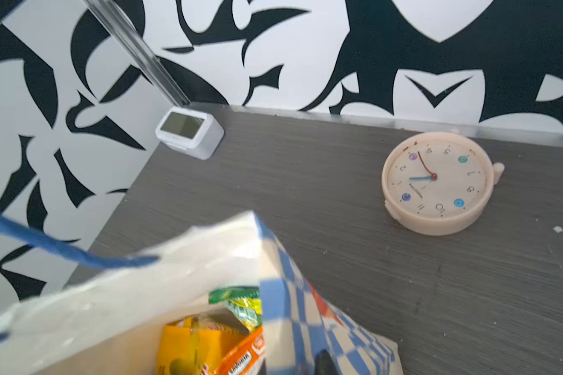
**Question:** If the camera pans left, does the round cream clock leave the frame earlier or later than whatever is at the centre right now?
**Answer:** earlier

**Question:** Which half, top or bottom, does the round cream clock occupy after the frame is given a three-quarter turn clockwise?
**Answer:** top

